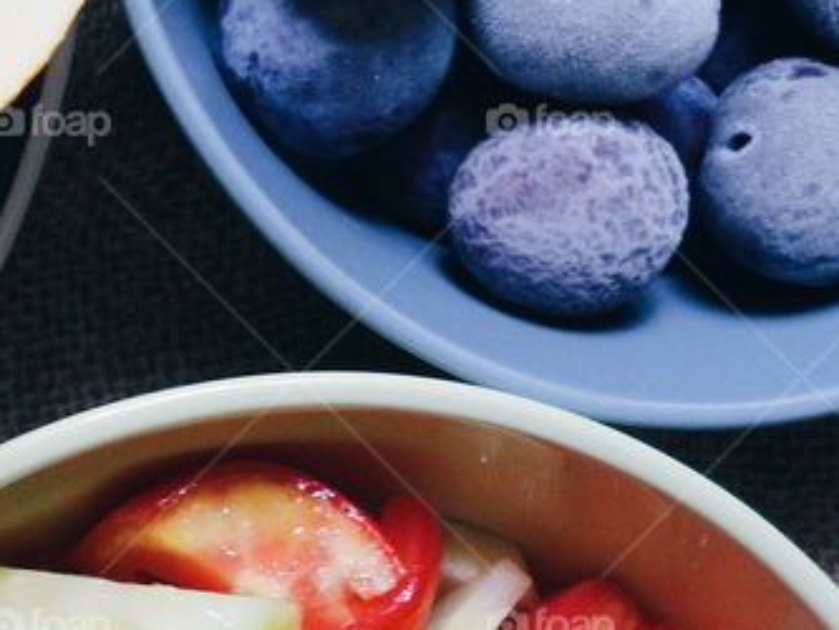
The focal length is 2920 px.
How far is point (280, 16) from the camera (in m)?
0.367
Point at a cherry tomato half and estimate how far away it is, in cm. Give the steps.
Pixel: (283, 563)
Edges: (117, 510), (422, 628)
Size in pixels = √((422 − 117)² + (628 − 510)²) = 327 px
Actual size ≈ 4.2 cm
Distance from the camera = focal length × actual size ÷ size in pixels = 2920 × 4.2 ÷ 327 = 37.5 cm
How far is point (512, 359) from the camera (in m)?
0.369
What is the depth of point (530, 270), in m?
0.368
